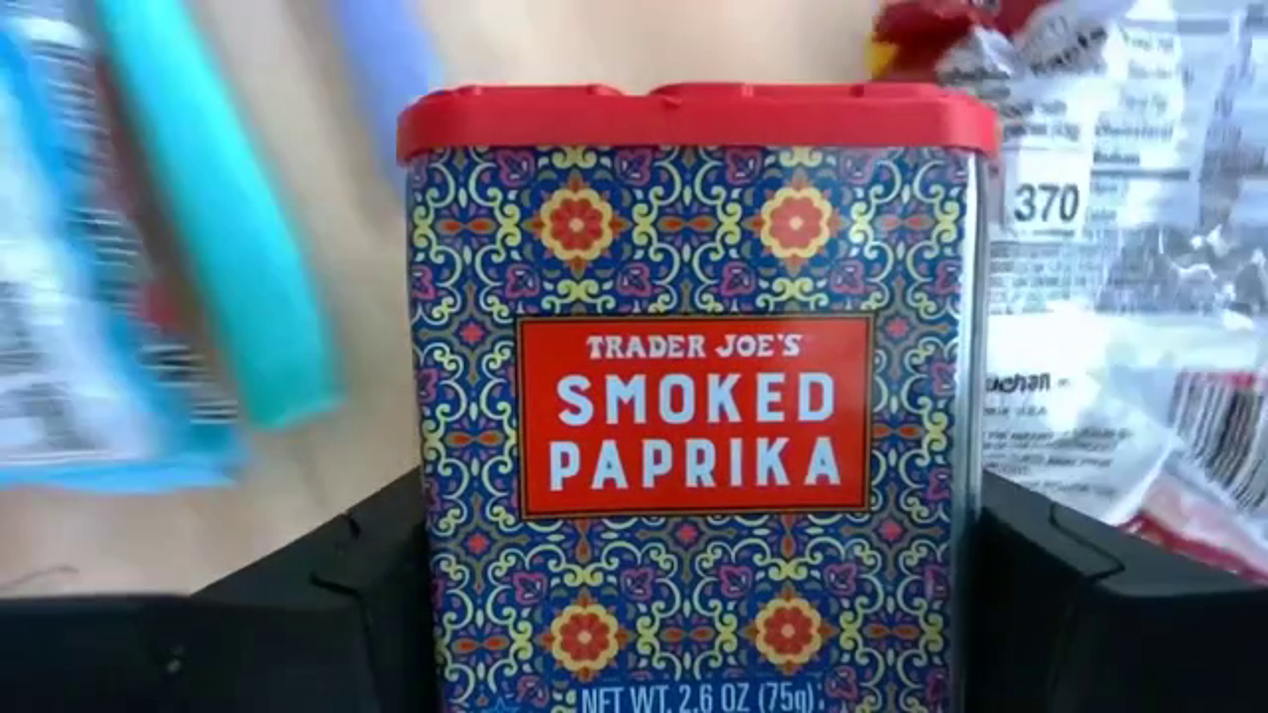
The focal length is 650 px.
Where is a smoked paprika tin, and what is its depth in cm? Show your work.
Position in the image: (698, 250)
Edge pixels: (419, 399), (977, 399)
Span in pixels = 977 - 419 = 558 px
Real span ≈ 5.6 cm
Distance = focal length * real span / span in pixels = 650 * 5.6 / 558 = 6.5 cm
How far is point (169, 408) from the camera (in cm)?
10.4
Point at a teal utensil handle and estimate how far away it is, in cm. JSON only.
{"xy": [234, 226], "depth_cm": 12.0}
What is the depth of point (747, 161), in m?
0.062
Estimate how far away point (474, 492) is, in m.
0.065
